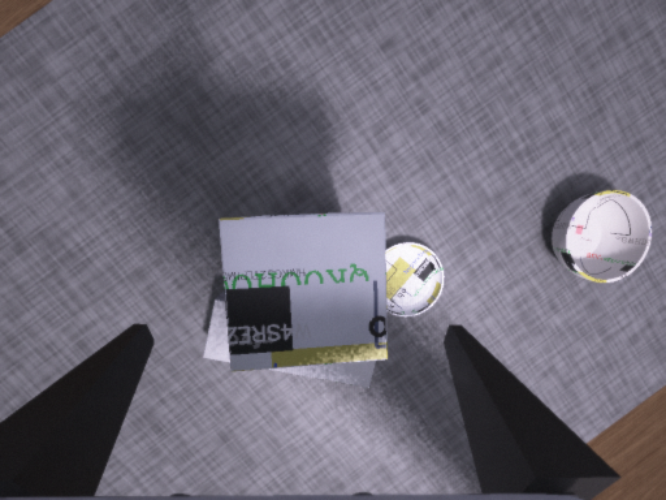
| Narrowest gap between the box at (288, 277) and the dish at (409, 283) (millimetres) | 23 |
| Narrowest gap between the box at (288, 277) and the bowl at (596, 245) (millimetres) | 195 |
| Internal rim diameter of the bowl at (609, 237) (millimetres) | 78 |
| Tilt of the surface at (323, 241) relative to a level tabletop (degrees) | 0 |
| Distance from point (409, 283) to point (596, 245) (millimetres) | 196 |
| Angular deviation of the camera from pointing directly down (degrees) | 8 |
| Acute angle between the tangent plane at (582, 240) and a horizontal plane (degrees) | 0 |
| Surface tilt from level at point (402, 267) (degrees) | 0 |
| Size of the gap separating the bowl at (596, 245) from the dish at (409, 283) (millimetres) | 107 |
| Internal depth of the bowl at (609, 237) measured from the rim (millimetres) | 33 |
